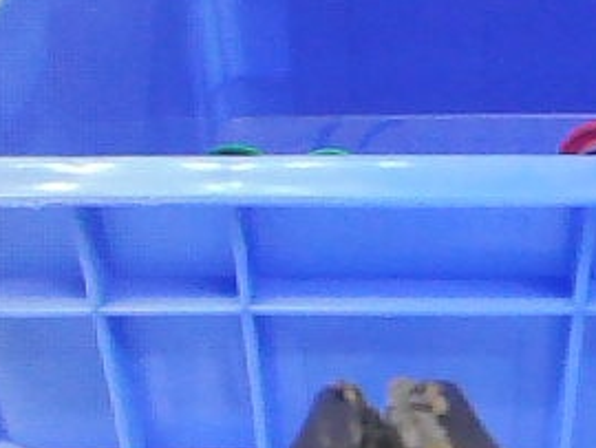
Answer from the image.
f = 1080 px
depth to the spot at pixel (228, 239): 20.6 cm
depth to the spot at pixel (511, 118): 53.2 cm
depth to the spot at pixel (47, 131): 29.9 cm
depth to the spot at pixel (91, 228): 20.5 cm
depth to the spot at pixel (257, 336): 22.0 cm
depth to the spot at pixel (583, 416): 22.6 cm
